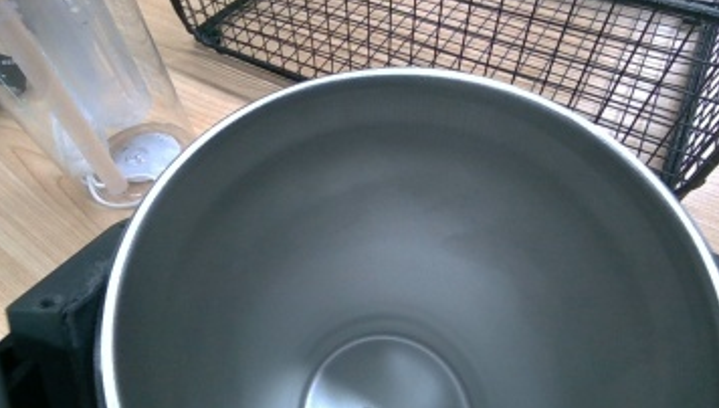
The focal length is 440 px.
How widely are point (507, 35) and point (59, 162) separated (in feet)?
0.940

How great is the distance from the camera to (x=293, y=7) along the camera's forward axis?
34.7cm

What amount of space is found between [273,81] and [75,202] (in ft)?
0.467

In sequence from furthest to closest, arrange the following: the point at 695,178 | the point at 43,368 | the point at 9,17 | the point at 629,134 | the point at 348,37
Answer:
the point at 348,37
the point at 629,134
the point at 695,178
the point at 9,17
the point at 43,368

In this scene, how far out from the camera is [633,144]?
0.804ft

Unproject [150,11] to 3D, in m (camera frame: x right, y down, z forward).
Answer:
(-0.175, -0.162, 0.358)

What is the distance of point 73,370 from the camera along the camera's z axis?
0.060 meters

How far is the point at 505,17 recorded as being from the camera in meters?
0.323

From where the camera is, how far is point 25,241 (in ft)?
0.752

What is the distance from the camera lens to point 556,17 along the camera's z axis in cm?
32.1

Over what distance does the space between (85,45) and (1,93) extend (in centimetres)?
4.2

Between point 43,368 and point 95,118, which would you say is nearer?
point 43,368

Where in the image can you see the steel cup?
(421, 261)

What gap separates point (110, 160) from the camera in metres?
0.208

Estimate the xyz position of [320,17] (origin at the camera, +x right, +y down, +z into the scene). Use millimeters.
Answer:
(-31, -145, 338)

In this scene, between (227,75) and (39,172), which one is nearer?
(39,172)

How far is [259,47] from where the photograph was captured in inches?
12.45
